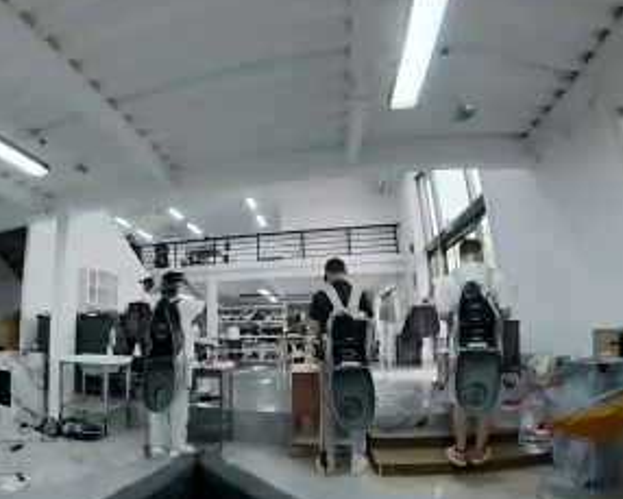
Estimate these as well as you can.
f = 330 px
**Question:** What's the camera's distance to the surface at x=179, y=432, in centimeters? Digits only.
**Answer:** 223

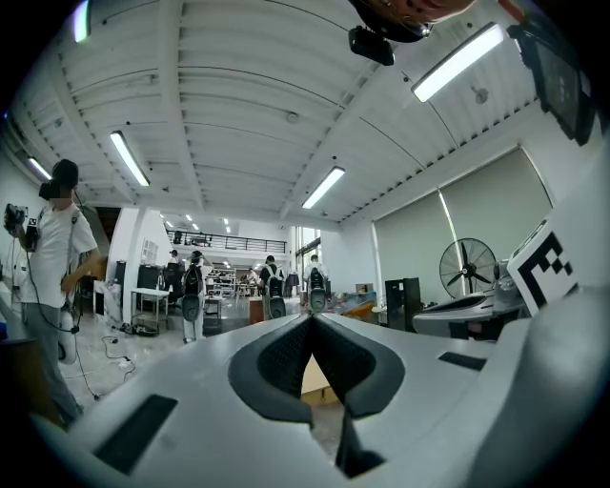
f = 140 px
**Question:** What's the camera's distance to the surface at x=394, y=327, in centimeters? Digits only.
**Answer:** 178

